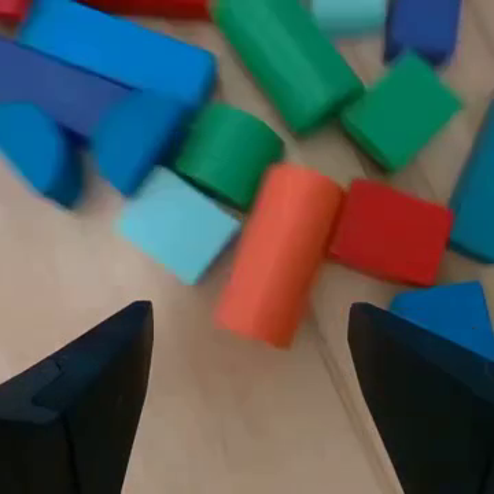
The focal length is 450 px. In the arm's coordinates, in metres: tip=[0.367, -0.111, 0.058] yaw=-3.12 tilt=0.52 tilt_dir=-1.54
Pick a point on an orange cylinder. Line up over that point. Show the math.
Orange cylinder: at (277, 250)
Where the gripper would land: (244, 329)
Offset right in the image: about 0.012 m
Offset up in the image: about 0.026 m
Image right, in the arm's axes = (cos(yaw), sin(yaw)) = (cos(-3.12), sin(-3.12)) = (-1.000, -0.022)
Image up, in the arm's axes = (-sin(yaw), cos(yaw)) = (0.022, -1.000)
Move = offset right * image right + offset up * image up = 0.012 * (-1.000, -0.022) + 0.026 * (0.022, -1.000) = (-0.011, -0.026) m
New position = tip + move = (0.367, -0.111) + (-0.011, -0.026) = (0.356, -0.137) m
Distance to move = sqrt((-0.011)^2 + (-0.026)^2) = 0.028 m
Already lined up (within 0.02 m)? 0.028 >= 0.02, so no
